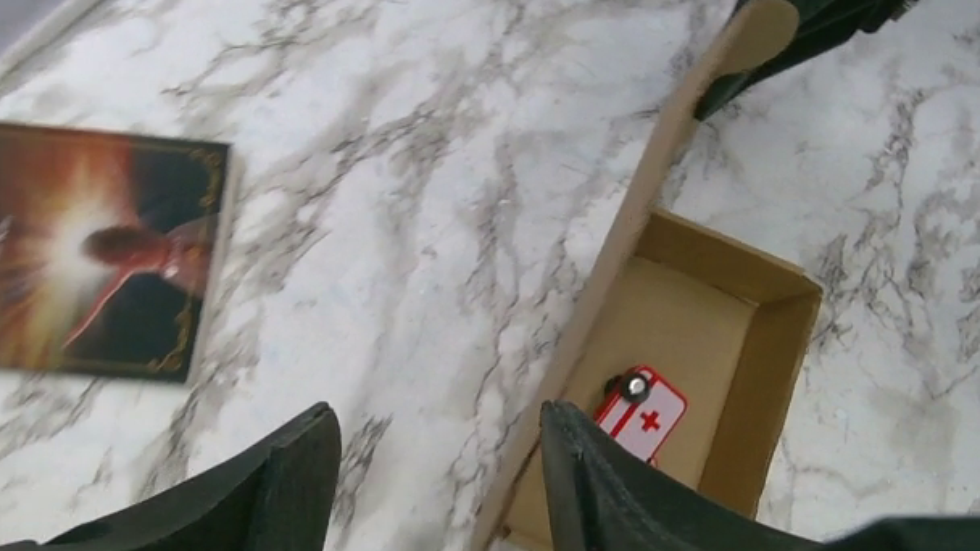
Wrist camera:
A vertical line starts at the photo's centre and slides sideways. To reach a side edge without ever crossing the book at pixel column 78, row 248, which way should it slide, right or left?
Right.

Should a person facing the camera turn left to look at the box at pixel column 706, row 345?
Yes.

